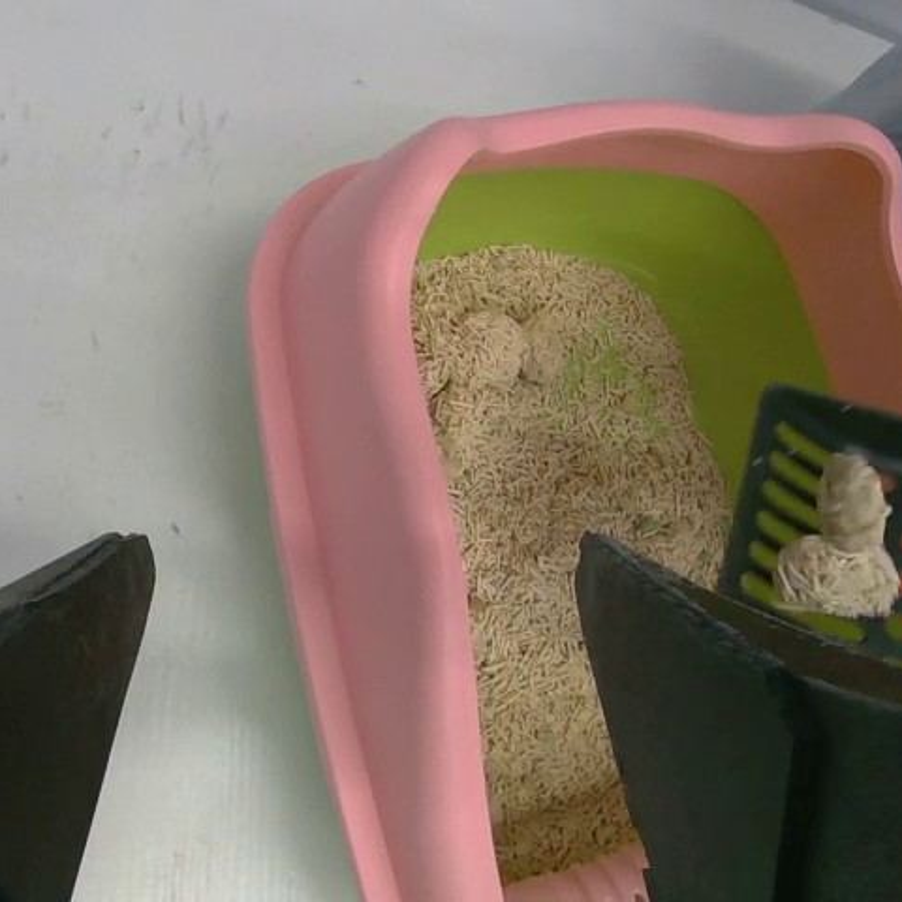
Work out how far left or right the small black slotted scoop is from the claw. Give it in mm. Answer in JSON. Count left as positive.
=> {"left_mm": -153}
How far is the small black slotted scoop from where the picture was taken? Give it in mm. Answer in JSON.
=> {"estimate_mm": 253}
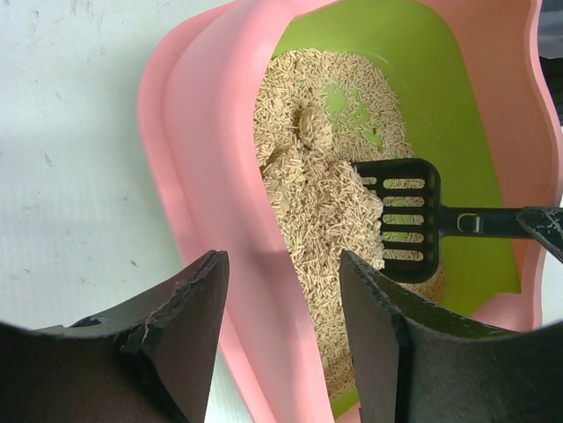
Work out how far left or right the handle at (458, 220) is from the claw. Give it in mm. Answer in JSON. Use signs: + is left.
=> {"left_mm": -135}
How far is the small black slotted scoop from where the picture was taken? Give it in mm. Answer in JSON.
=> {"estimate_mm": 233}
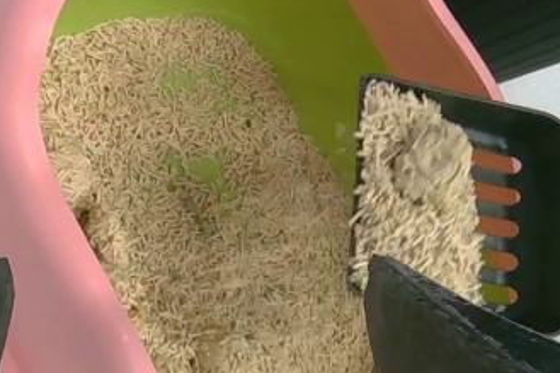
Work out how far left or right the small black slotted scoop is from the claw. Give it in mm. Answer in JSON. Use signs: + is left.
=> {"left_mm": -159}
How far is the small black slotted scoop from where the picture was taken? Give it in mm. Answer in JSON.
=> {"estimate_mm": 297}
